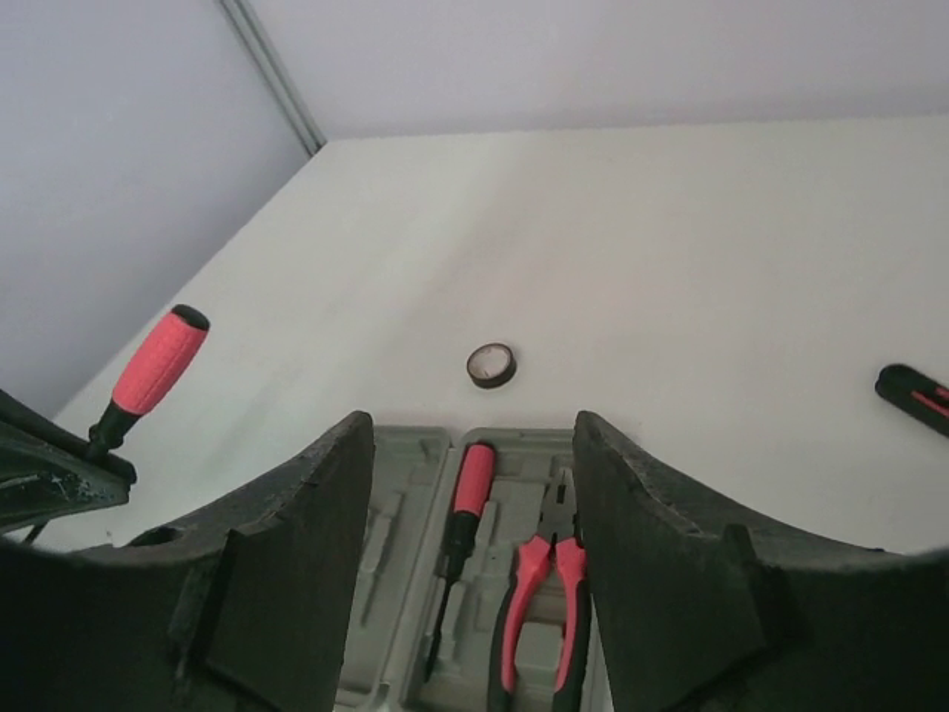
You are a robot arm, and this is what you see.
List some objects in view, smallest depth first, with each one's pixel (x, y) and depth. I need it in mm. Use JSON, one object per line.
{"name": "black red utility knife", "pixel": [906, 389], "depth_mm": 366}
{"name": "red pliers", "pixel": [555, 540], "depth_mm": 374}
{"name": "gray plastic tool case", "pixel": [398, 588], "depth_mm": 397}

